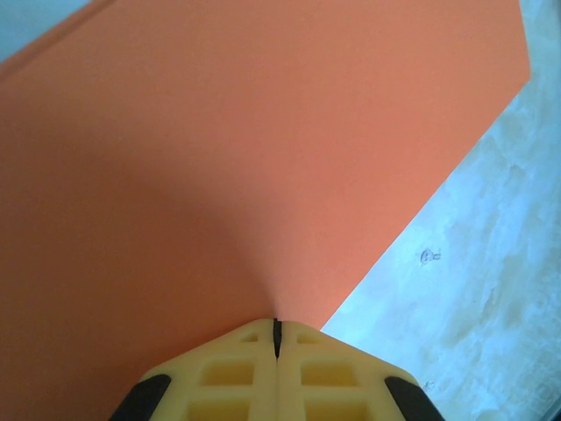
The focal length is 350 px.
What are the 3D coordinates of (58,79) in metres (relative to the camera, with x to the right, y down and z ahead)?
(-0.035, -0.022, 0.055)

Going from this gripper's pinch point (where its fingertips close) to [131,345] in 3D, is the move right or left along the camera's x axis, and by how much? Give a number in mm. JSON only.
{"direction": "left", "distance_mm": 30}

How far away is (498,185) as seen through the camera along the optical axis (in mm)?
153

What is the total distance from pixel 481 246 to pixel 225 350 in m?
0.137

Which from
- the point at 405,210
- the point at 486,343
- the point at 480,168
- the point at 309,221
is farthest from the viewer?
the point at 486,343

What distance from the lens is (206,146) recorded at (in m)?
0.071

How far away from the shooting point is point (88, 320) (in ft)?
0.215

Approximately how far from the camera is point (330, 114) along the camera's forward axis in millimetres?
88

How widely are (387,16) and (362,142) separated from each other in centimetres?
3.3

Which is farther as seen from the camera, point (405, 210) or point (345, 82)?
point (405, 210)

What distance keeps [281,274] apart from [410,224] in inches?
2.27

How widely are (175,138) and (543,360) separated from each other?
32.9 centimetres

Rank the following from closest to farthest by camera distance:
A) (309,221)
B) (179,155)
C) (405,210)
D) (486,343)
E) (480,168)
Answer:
(179,155), (309,221), (405,210), (480,168), (486,343)

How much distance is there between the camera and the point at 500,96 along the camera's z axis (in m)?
0.132

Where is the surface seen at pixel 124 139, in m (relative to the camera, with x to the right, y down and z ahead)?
(-0.027, -0.013, 0.062)

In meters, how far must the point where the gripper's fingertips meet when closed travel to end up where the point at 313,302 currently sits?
0.015

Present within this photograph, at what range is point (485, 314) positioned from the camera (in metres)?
0.180

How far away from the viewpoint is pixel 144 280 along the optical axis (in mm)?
70

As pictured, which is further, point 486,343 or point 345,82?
point 486,343

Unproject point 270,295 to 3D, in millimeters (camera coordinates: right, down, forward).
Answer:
(-1, 21, 89)

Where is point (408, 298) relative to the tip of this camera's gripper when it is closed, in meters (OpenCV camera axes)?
(0.051, -0.001, 0.039)

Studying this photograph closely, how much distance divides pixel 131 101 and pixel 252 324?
2.31 inches

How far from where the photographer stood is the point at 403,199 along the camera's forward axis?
113 millimetres

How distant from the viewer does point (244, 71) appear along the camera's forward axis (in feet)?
0.237

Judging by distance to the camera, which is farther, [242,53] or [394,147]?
[394,147]

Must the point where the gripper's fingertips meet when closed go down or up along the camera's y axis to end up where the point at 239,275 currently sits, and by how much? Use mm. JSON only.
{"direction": "up", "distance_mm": 19}
